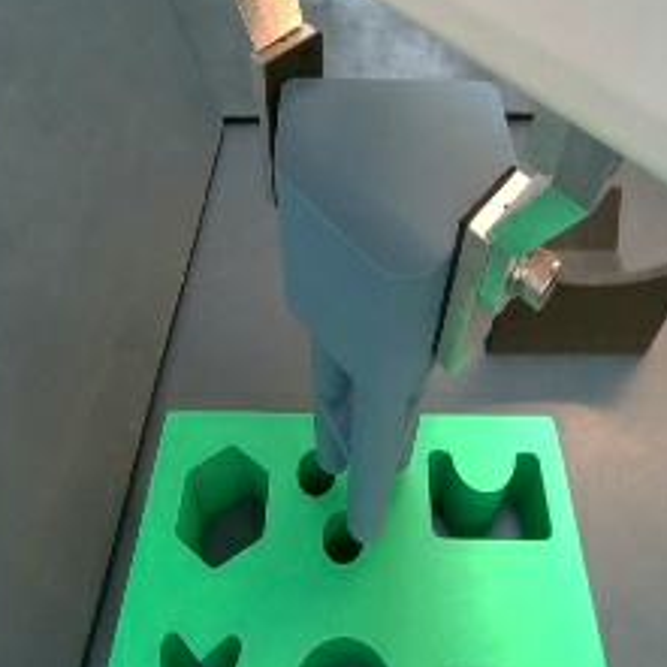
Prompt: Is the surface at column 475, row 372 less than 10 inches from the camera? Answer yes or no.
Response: no

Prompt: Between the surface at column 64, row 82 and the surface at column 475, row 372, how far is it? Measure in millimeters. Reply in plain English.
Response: The real-world distance between the surface at column 475, row 372 and the surface at column 64, row 82 is approximately 359 millimeters.

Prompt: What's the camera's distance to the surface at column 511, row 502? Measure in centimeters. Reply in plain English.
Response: The surface at column 511, row 502 has a depth from the camera of 29.6 centimeters.

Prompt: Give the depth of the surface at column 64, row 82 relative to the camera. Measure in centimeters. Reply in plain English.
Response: In this image, the depth of the surface at column 64, row 82 is roughly 37.1 centimeters.

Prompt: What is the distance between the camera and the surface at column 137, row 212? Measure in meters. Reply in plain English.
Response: The z-distance from the camera to the surface at column 137, row 212 is 0.392 meters.

